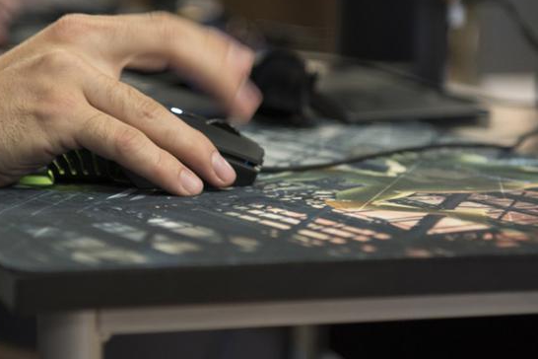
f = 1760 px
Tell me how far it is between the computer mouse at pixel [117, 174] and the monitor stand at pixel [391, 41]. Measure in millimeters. 600mm
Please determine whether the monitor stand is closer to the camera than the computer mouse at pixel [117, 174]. no
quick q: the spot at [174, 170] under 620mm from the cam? no
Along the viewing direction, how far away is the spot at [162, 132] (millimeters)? 928mm
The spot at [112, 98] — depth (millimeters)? 932mm
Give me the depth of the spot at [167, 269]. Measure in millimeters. 779mm
